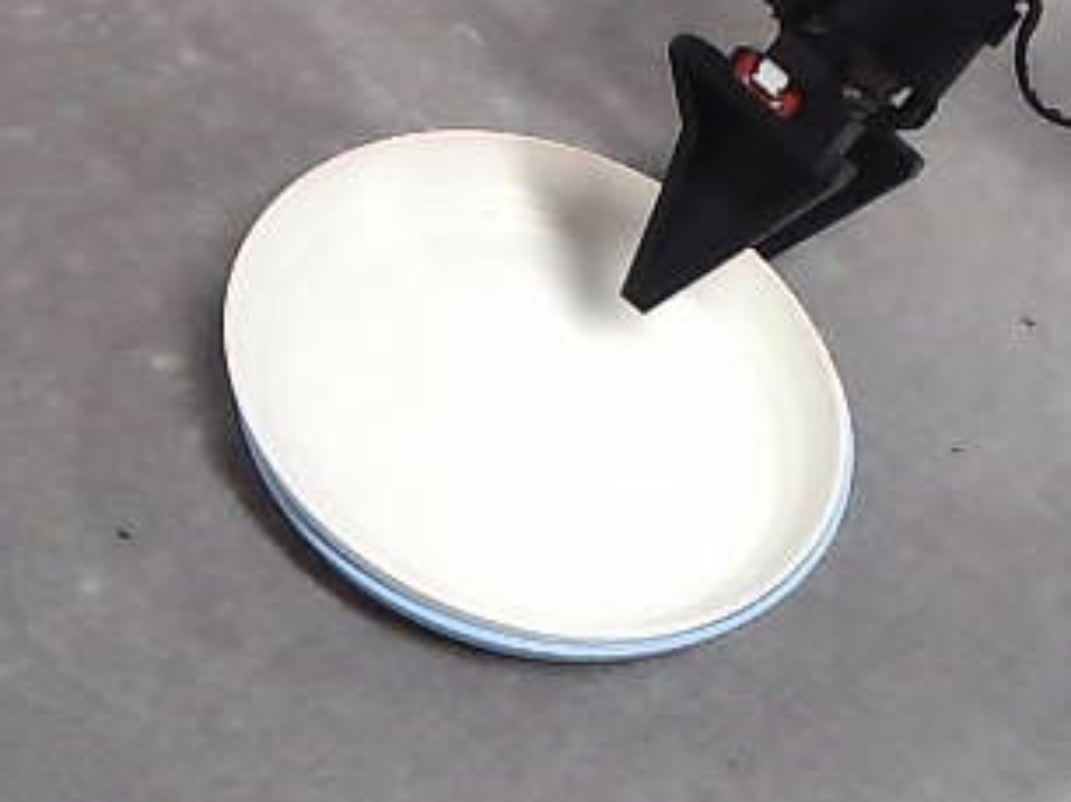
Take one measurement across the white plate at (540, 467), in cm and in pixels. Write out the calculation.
Real span ≈ 20.3 cm
Edges: (267, 213), (792, 586)
Span in the image = √((792 - 267)² + (586 - 213)²) = 644 px
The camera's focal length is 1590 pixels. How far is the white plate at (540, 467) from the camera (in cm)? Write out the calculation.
Depth = focal length · real span / span in the image = 1590 · 20.3 / 644 = 50.1 cm
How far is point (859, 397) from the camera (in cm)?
57.0
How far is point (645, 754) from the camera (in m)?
0.467
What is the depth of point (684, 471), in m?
0.515
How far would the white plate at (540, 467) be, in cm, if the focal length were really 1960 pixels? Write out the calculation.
Depth = focal length · real span / span in the image = 1960 · 20.3 / 644 = 61.8 cm
